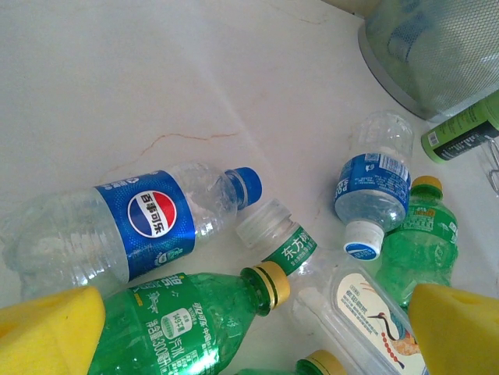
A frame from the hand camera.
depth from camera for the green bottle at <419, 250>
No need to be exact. approximately 26 cm
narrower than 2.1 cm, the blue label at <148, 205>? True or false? false
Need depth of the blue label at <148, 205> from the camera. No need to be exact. approximately 17 cm
